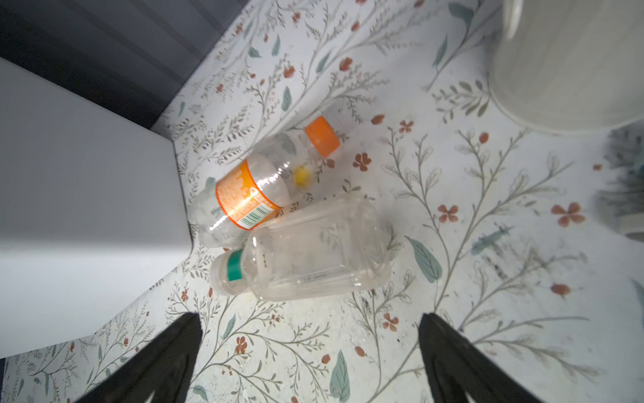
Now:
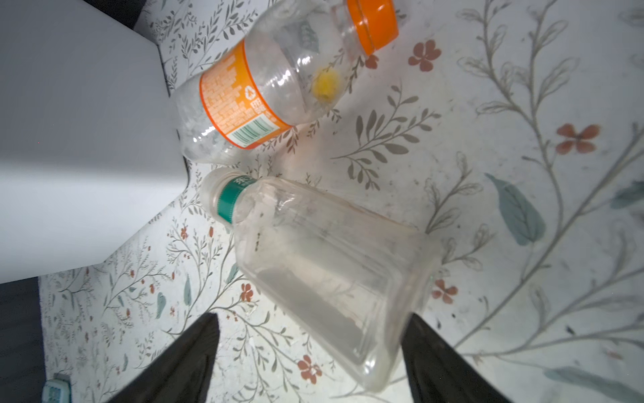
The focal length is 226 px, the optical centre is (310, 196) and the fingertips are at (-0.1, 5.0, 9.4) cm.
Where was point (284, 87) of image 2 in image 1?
[275, 183]
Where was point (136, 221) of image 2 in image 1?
[138, 288]
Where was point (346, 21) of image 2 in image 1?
[308, 141]
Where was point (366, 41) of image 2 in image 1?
[321, 151]
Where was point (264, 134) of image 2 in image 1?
[264, 216]
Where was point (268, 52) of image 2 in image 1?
[263, 165]
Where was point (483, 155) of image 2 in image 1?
[402, 224]
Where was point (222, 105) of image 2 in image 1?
[234, 202]
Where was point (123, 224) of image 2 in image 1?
[126, 290]
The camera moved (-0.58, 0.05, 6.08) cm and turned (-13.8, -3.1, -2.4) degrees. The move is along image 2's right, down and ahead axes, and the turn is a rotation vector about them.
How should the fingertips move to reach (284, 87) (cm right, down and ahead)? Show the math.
Match in image 1: (275, 183)
Lens distortion: small, but non-square pixels can throw off triangulation
Depth ≈ 12.4 cm
Right of the camera ≈ -1.4 cm
Down from the camera ≈ -5.6 cm
Offset = (right, down, depth) - fingertips = (-1.4, -5.6, 12.4) - (-0.1, 5.0, 9.4) = (-1.3, -10.6, 3.0) cm
If I closed now, would that point be between the fingertips? no
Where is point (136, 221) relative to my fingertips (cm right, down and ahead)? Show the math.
Match in image 1: (138, 288)
Lens distortion: small
With the camera's turn undone = (138, 288) rotated by (13.8, 3.1, 2.4) degrees = (164, 221)
Disparity in x = 164 - 136 = 28 px
Pixels from centre = 164 - 310 = -146 px
Depth = (focal length * move right - pixels from centre * move ahead) / disparity = (226 * (-0.58) - (-146) * 6.08) / 28 = (-131.08 - (-887.68)) / 28 = 756.6 / 28 = 27.0 cm
Right of the camera = (x - centre x) * depth / focal length = (136 - 310) * 27.0 / 226 = -20.8 cm
Down from the camera = (y - centre y) * depth / focal length = (221 - 196) * 27.0 / 226 = 3.0 cm
Offset = (right, down, depth) - fingertips = (-20.8, 3.0, 27.0) - (-0.1, 5.0, 9.4) = (-20.7, -2.0, 17.6) cm
If I closed now, would that point be between the fingertips? no
